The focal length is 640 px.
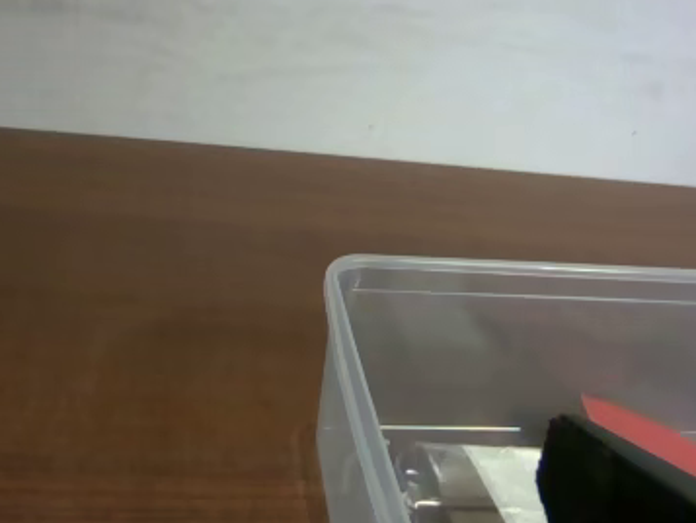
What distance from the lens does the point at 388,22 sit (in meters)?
0.580

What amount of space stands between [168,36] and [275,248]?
240mm

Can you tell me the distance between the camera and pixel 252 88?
0.592m

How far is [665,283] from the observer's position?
0.316 meters

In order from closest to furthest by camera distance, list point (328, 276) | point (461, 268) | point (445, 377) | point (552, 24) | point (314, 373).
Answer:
point (328, 276) < point (461, 268) < point (445, 377) < point (314, 373) < point (552, 24)

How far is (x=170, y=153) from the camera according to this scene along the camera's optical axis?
1.921 ft

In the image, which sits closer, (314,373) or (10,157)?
(314,373)

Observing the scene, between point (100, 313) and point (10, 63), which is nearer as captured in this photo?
point (100, 313)

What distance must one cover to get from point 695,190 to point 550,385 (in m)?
0.472

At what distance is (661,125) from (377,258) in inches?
20.25

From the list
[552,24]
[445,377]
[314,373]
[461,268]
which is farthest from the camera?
[552,24]

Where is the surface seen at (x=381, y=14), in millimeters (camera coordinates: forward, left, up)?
(576, -29, 224)

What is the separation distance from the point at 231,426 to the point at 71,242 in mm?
200

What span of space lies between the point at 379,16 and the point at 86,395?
0.424 metres

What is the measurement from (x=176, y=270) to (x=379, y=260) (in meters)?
0.197

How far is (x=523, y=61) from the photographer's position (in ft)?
2.034

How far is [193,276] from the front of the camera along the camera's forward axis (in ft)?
1.389

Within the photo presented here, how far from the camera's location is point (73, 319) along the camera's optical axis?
36.3 centimetres

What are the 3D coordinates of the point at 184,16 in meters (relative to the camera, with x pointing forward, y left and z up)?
(0.547, 0.147, 0.221)

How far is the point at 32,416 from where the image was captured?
0.980 feet

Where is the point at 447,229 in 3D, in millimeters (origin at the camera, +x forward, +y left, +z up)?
(546, -80, 27)

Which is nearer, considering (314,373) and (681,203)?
(314,373)

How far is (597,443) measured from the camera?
8.9cm
